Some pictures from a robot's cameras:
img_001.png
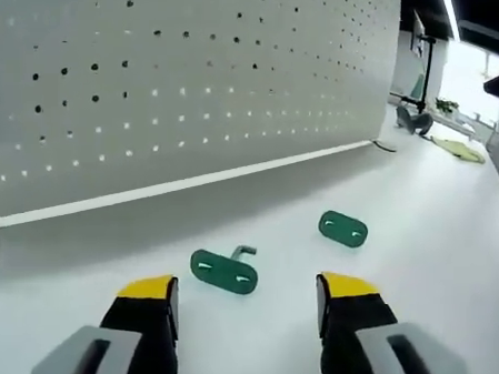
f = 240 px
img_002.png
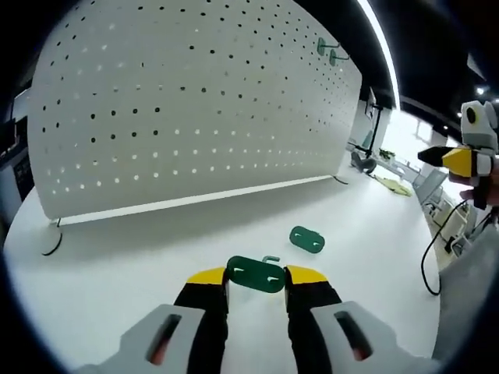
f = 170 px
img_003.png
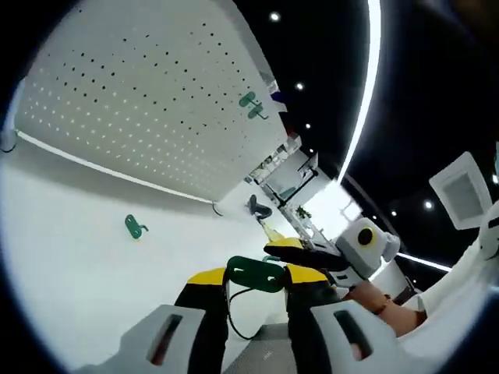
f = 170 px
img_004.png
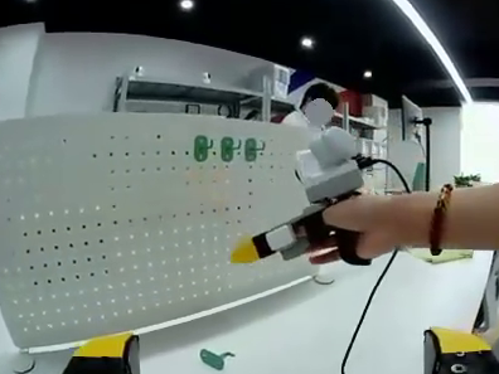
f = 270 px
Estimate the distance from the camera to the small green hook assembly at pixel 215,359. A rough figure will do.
Roughly 0.32 metres.
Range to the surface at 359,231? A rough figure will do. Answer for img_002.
Estimated at 0.24 metres.
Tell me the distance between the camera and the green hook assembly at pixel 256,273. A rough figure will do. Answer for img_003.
About 0.11 metres from the camera.
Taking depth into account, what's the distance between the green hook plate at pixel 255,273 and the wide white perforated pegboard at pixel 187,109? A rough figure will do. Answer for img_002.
About 0.18 metres apart.
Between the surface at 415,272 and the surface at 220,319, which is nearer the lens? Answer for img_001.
The surface at 220,319 is in front.
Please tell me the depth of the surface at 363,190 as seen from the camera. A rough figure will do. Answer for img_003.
Depth: 4.31 metres.
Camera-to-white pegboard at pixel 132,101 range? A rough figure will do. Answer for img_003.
Roughly 0.19 metres.
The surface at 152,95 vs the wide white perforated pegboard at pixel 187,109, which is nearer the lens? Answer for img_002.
The surface at 152,95 is closer.
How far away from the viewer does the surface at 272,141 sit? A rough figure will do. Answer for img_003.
The camera is 0.53 metres from the surface at 272,141.
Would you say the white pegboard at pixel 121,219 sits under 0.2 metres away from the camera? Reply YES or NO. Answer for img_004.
NO.
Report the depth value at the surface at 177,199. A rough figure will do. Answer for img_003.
I'd estimate 0.43 metres.
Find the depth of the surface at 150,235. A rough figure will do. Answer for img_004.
Around 0.41 metres.
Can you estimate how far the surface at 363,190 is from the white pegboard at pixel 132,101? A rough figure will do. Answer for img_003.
Roughly 5.49 metres in a straight line.
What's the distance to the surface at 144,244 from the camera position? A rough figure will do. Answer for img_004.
Roughly 0.41 metres.
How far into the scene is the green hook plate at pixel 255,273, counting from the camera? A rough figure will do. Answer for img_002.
0.11 metres.
